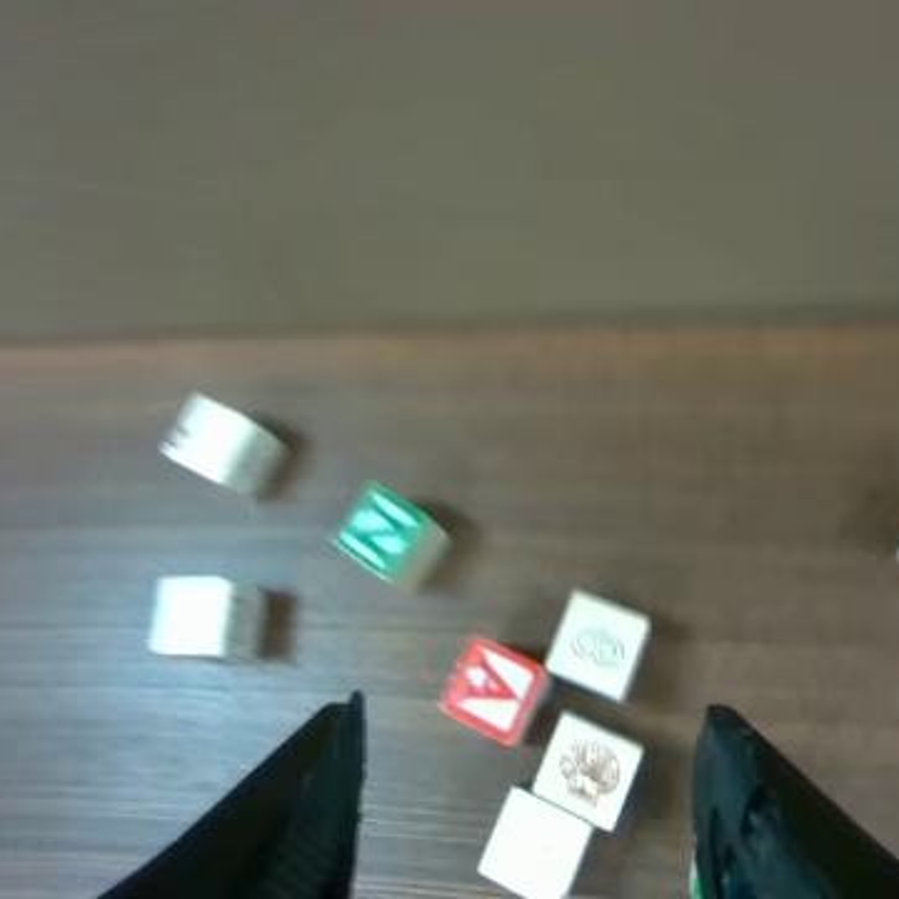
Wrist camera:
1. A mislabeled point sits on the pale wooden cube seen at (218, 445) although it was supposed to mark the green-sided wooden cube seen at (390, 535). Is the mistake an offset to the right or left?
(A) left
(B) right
A
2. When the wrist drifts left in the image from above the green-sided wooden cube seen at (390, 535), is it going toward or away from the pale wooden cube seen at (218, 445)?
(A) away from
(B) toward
B
